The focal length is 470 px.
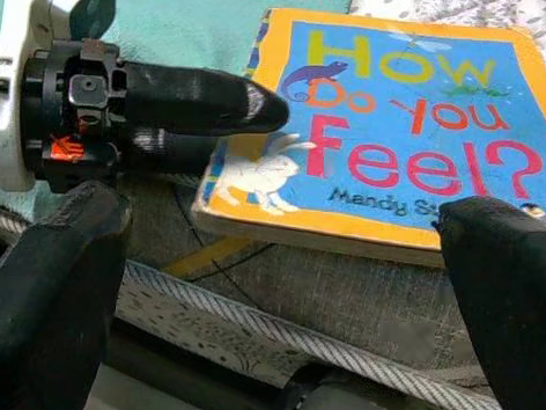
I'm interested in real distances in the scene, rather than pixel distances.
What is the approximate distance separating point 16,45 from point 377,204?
0.15 meters

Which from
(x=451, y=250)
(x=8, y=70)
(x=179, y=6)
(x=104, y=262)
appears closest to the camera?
(x=104, y=262)

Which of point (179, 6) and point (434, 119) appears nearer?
point (434, 119)

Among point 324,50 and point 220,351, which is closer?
point 324,50

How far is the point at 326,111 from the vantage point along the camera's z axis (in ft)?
0.76

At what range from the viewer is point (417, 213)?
0.625 feet

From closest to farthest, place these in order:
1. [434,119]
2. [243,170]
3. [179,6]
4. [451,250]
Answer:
[451,250] → [243,170] → [434,119] → [179,6]

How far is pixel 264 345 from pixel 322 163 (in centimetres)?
14.0

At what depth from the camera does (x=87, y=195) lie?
0.09 m

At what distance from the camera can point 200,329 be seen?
318 mm

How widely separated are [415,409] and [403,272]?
81 mm

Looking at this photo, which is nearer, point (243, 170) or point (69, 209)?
point (69, 209)

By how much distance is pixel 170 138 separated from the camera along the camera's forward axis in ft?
0.68

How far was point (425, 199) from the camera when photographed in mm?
196

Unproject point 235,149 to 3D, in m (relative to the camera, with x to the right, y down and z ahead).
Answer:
(-0.017, -0.024, 0.208)

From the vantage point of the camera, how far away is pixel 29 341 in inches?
2.17

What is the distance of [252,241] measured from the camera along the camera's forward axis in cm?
22.4

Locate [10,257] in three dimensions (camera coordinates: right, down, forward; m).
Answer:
(-0.036, 0.007, 0.063)

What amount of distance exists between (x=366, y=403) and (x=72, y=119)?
7.31 inches

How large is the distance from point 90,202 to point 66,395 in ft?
0.10

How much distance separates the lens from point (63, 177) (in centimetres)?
17.9

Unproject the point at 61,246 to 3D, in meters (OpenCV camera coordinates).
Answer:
(-0.030, 0.006, 0.065)

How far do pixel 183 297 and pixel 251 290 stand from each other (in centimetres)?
4.4
